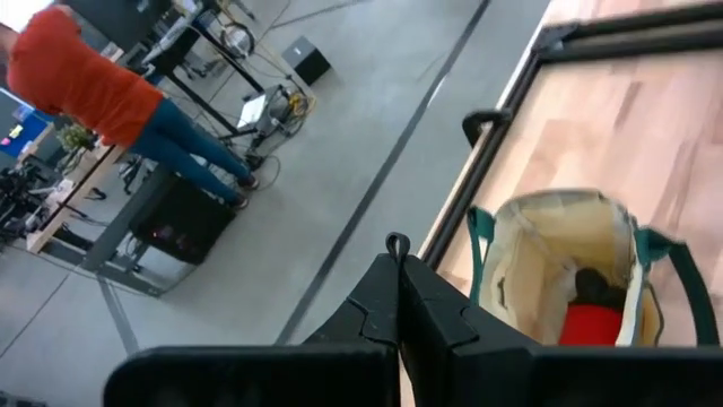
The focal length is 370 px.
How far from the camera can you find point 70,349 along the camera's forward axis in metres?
2.932

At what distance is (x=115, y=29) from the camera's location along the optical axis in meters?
2.360

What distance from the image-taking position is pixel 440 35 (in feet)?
8.088

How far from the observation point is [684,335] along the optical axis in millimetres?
329

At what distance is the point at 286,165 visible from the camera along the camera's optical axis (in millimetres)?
2676

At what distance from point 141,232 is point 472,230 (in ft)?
8.162

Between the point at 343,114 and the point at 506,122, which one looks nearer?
the point at 506,122

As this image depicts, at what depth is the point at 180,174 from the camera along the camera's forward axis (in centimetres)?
235.7

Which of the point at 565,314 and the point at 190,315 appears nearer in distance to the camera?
the point at 565,314

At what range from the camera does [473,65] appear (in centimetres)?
209.1

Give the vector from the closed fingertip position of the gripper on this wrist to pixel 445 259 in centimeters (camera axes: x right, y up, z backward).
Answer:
(10.3, -5.4, -40.3)

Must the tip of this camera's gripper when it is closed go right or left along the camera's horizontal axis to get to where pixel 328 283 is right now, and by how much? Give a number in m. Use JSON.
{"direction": "left", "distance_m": 0.190}

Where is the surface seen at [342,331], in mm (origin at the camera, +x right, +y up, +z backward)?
(-4, -21, -62)

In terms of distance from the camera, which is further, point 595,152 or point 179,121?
point 179,121

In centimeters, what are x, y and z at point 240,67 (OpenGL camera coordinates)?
(-109.3, 122.5, -319.3)

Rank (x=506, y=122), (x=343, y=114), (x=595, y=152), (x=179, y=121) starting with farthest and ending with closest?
(x=343, y=114) > (x=179, y=121) > (x=506, y=122) > (x=595, y=152)

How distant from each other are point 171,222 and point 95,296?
5.141 ft

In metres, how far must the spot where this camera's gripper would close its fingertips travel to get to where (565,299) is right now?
0.341

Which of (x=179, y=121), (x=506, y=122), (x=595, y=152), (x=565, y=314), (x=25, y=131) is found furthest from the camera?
(x=25, y=131)

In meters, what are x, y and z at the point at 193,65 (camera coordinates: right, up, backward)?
(-2.375, 1.971, -5.044)

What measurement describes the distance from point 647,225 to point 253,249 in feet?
7.213

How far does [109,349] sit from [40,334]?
1.441m

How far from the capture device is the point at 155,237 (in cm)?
236.3

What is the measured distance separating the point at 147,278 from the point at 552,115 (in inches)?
116.99

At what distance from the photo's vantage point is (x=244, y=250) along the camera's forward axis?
7.799 feet

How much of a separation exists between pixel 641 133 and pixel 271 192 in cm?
234.8

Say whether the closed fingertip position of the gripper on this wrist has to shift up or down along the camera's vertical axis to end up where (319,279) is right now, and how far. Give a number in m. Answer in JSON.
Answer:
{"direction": "down", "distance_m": 0.350}
